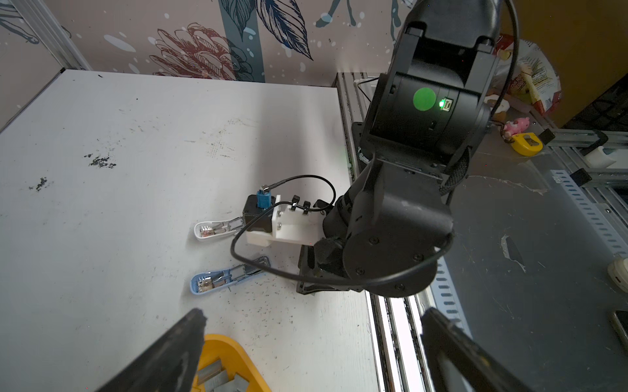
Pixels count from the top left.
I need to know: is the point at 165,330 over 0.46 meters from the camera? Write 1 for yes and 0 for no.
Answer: 0
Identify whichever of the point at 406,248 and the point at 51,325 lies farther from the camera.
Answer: The point at 51,325.
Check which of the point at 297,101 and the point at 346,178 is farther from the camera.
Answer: The point at 297,101.
